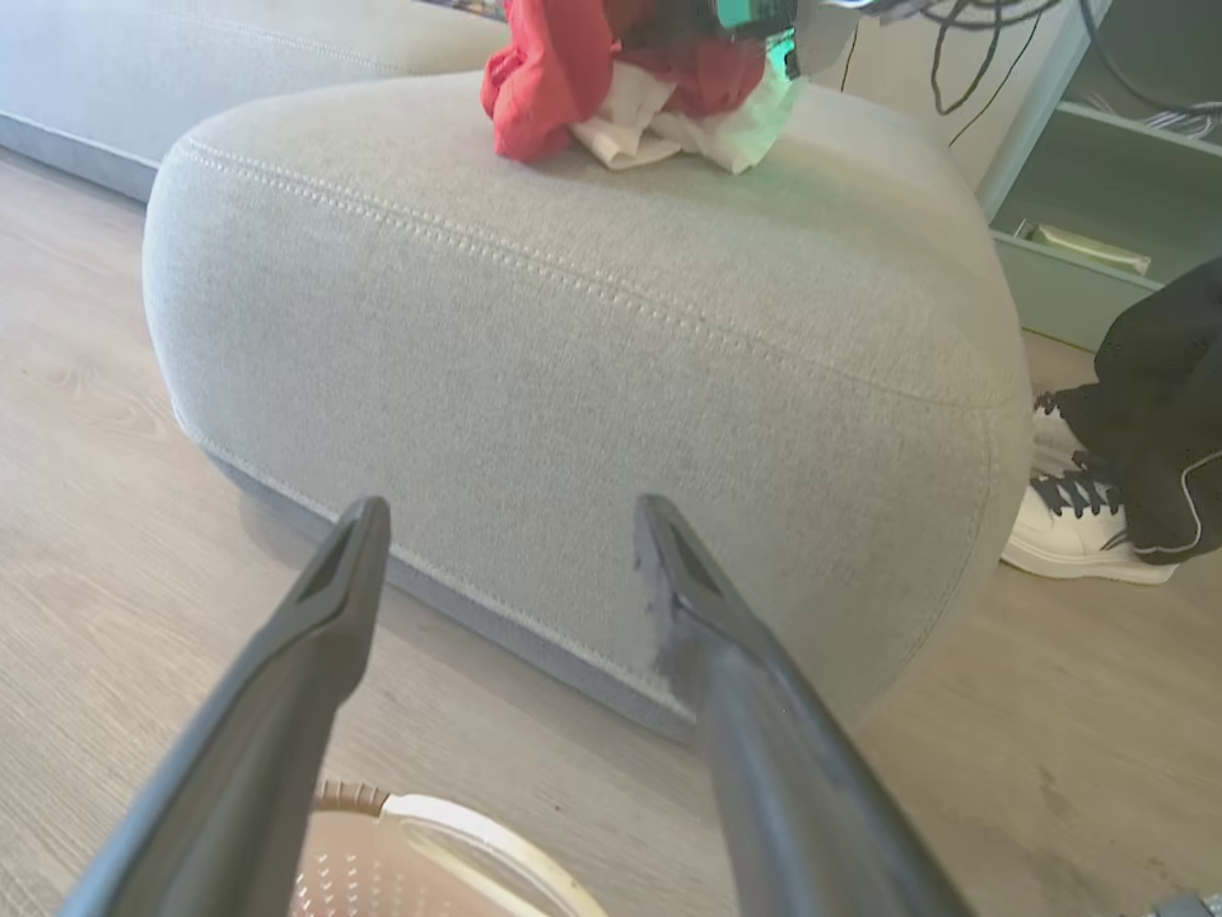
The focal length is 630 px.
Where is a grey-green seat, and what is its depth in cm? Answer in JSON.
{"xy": [609, 330], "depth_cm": 29.7}
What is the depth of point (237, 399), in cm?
43.9
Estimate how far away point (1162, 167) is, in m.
1.20
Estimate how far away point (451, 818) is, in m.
0.26
